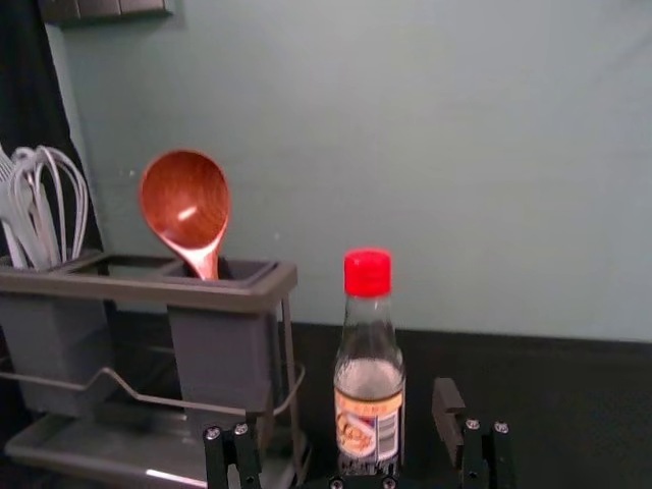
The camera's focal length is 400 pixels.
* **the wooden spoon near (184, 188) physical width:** 5.8 cm
